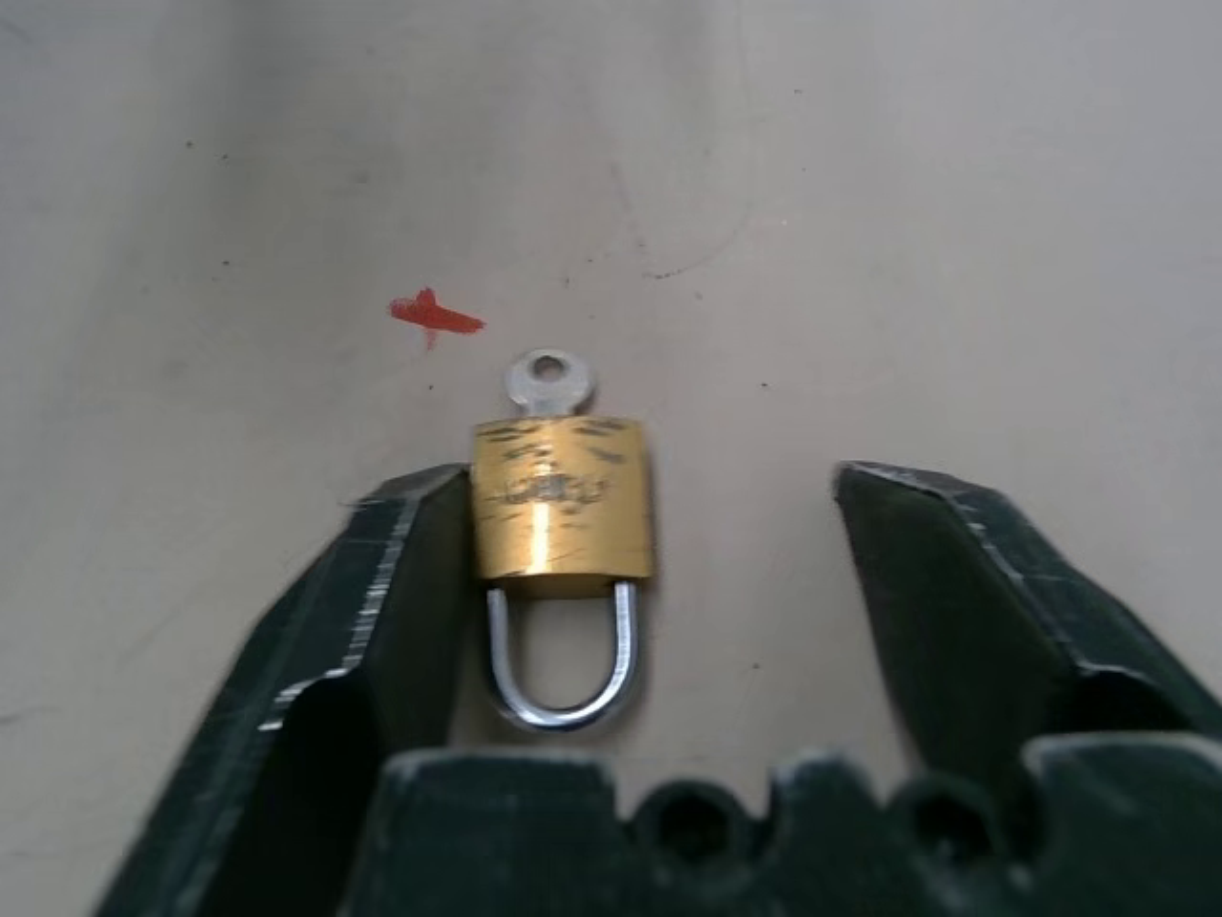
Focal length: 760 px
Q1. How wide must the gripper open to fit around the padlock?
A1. 2.3 cm.

